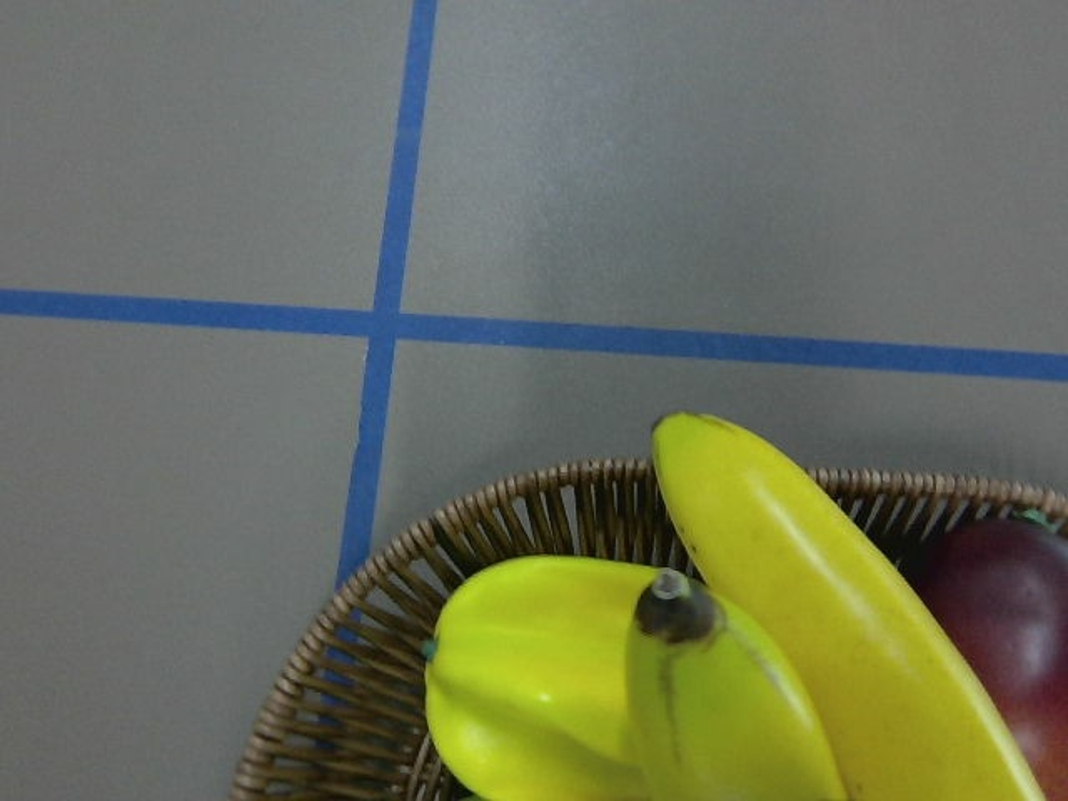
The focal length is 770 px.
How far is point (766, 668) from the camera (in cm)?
15.0
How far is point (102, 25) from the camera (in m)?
0.320
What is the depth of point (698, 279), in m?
0.287
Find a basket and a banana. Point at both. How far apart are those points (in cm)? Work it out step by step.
Basket: pixel (339, 730), depth ≈ 23.8 cm
Banana: pixel (918, 733), depth ≈ 14.7 cm
Offset in the image plane ≈ 13.9 cm
Depth offset = 23.8 - 14.7 = 9.1 cm
Total distance = √(offset in the image plane² + depth offset²) = √(13.9² + 9.1²) = 16.6 cm
